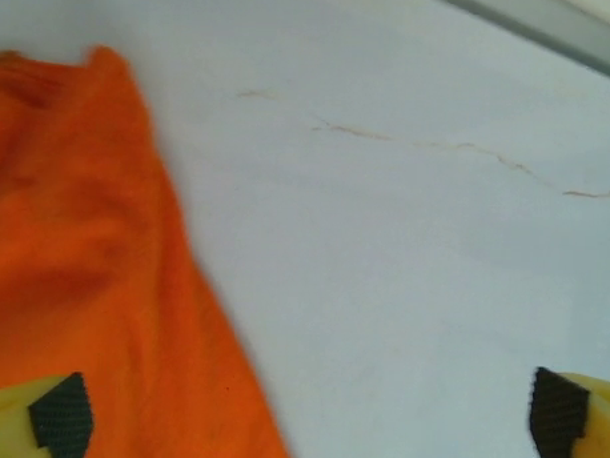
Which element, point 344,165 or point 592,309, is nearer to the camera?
point 344,165

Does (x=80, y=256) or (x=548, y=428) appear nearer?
(x=548, y=428)

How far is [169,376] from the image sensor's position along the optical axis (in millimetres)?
189

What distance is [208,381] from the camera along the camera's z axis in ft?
0.641

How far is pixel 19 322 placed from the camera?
16.8cm

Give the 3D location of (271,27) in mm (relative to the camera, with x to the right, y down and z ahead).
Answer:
(-13, -79, 201)

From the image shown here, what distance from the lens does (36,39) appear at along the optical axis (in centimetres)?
16.9

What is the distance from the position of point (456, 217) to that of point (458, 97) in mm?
55

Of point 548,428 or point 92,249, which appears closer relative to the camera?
point 548,428

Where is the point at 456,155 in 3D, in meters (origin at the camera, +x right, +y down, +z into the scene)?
(0.070, -0.034, 0.241)

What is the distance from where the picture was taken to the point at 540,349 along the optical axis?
0.268 metres

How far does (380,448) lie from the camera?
0.232 metres

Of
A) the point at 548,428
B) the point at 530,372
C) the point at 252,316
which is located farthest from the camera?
the point at 530,372

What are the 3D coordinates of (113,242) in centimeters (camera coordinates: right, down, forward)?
(-6.5, 0.5, 17.9)

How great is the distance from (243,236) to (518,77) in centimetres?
15.9

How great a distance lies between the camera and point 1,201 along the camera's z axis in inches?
6.45

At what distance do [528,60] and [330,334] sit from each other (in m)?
0.165

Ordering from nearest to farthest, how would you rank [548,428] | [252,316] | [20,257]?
[548,428] → [20,257] → [252,316]

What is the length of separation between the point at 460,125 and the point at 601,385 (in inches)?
6.86

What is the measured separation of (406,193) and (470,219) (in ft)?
0.124

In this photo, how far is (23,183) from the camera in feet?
0.543

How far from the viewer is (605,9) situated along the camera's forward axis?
262 mm

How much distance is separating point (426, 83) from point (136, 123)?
0.419ft
